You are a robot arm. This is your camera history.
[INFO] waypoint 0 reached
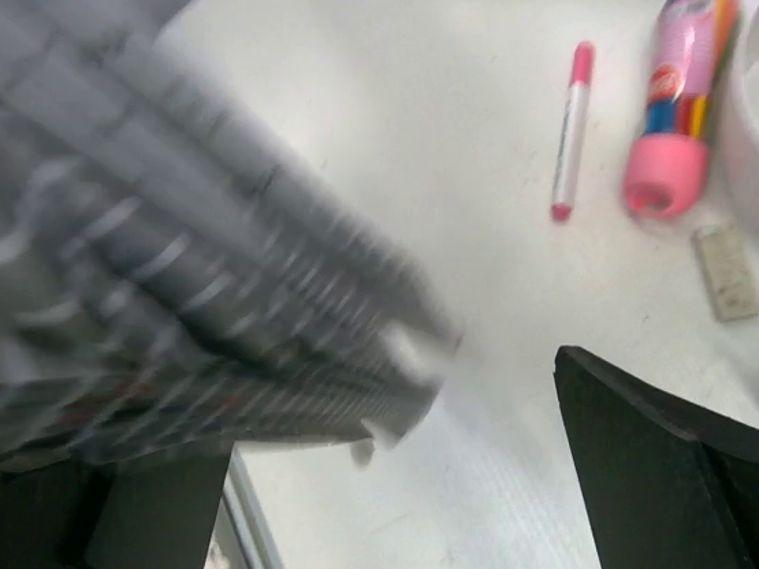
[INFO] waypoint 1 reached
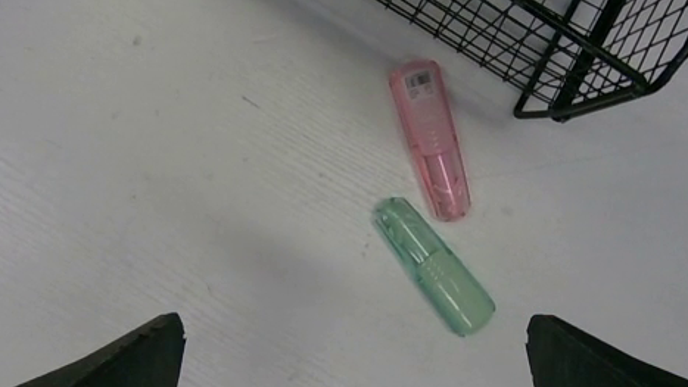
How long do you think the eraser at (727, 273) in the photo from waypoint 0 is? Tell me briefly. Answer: Roughly 6 centimeters.
